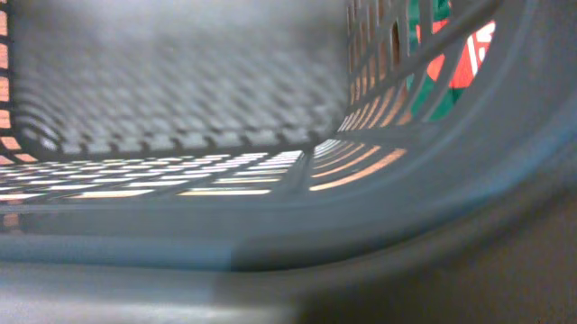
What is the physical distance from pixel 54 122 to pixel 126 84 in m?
0.094

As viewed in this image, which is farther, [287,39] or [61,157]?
[61,157]

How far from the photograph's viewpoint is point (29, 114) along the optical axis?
1.043 ft

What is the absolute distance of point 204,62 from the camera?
29.4 cm

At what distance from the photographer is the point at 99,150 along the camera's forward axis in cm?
30.9

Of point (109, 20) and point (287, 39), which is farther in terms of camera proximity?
point (109, 20)

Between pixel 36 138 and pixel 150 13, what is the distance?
0.609 feet

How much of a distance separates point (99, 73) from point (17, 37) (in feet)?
0.347

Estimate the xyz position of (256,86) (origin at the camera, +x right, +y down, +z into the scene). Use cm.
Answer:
(-2.9, -7.2, 28.7)

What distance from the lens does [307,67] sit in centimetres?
28.2

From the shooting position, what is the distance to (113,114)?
307 mm

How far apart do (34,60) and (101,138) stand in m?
0.116

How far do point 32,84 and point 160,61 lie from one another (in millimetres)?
152

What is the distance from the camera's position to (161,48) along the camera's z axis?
300 millimetres

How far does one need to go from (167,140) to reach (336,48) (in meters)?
0.193

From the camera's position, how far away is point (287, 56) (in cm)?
28.4

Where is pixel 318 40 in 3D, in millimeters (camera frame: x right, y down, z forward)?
(32, -116, 281)

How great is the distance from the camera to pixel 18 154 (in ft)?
1.047

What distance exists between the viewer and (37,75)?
1.039 feet

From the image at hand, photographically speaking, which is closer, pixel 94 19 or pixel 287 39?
pixel 287 39

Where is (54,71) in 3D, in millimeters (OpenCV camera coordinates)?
(-251, -97, 315)
